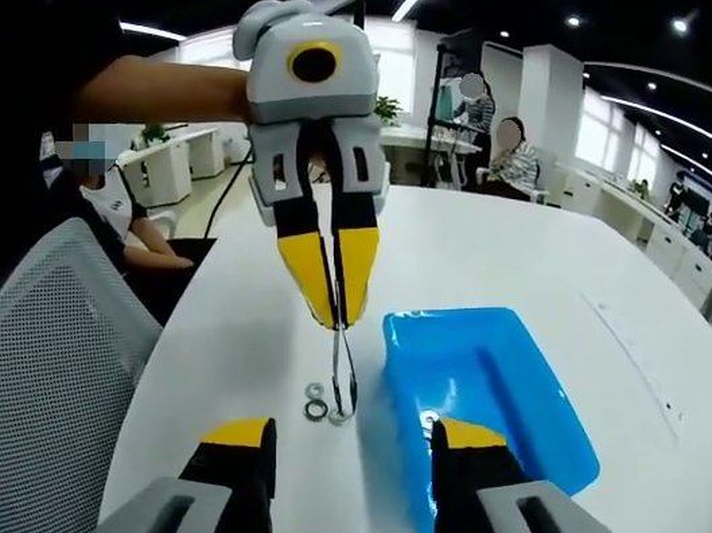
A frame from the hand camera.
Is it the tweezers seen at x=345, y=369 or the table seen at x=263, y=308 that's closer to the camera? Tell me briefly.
The tweezers is nearer.
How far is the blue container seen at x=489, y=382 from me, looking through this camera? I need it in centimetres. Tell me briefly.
About 21.7 centimeters from the camera.
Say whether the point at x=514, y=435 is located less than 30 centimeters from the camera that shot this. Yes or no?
yes
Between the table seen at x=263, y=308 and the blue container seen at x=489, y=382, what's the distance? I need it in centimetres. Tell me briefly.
Looks like 23.8 centimeters.
